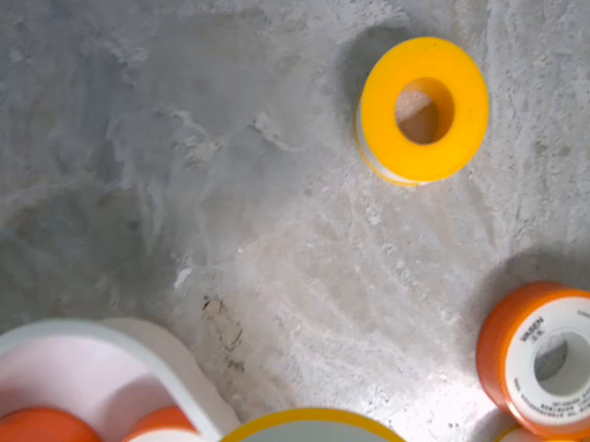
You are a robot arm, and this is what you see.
from the camera's view, the yellow roll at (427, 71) is, relative to the white storage box at (113, 369), on the right.
Looking at the image, the white storage box at (113, 369) is positioned relative to the yellow roll in this vertical direction: down.
